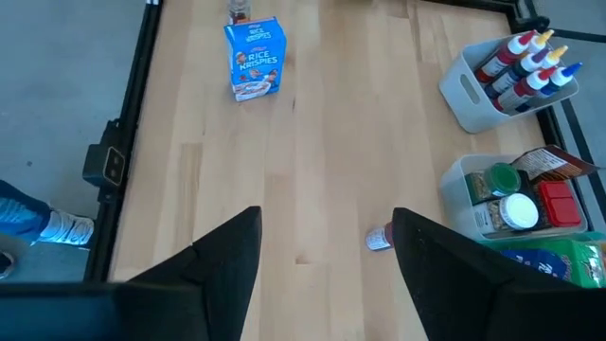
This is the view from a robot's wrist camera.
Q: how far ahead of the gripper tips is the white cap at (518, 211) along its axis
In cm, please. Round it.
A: It's 25cm.
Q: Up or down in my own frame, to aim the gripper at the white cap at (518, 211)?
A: It's down in the gripper's frame.
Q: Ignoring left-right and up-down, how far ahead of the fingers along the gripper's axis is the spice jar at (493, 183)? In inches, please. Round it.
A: I'd say 11in.
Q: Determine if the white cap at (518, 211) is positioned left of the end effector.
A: no
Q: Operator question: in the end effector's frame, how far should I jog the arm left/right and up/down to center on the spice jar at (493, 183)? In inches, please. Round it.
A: Go 10in to the right and 4in down.
